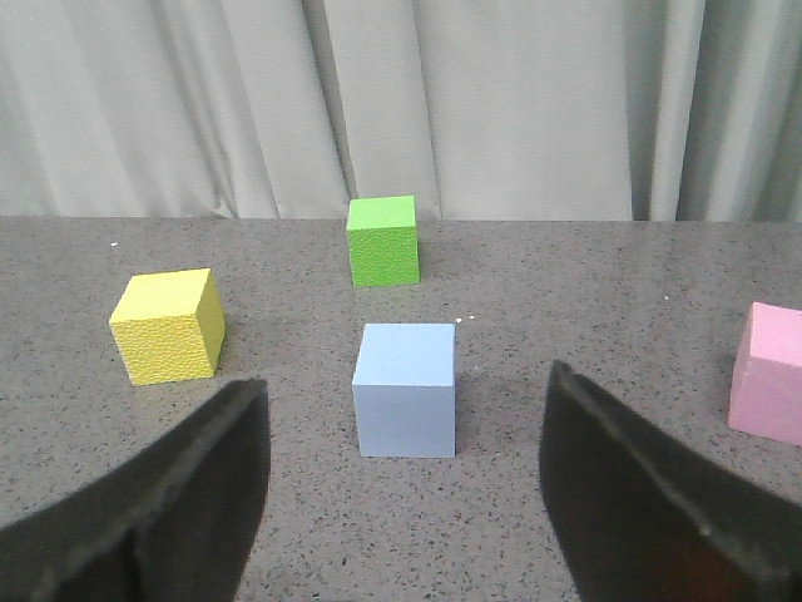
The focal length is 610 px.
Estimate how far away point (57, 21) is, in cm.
61.0
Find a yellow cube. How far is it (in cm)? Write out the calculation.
Location: (169, 326)
Endpoints: (111, 333), (225, 320)
Size in the image = √((225 − 111)² + (333 − 320)²) = 115 px
True size ≈ 8.7 cm
Distance from the camera = focal length × true size / size in the image = 610 × 8.7 / 115 = 46.1 cm
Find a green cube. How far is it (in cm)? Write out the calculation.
Location: (382, 241)
Endpoints: (379, 198), (385, 284)
Size in the image = √((385 − 379)² + (284 − 198)²) = 86 px
True size ≈ 8.0 cm
Distance from the camera = focal length × true size / size in the image = 610 × 8.0 / 86 = 56.7 cm
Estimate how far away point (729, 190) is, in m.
0.62
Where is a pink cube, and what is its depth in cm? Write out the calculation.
Location: (771, 390)
Endpoints: (765, 304), (765, 437)
Size in the image = 437 − 304 = 133 px
True size ≈ 8.2 cm
Distance from the camera = focal length × true size / size in the image = 610 × 8.2 / 133 = 37.6 cm
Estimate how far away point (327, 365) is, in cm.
47.1
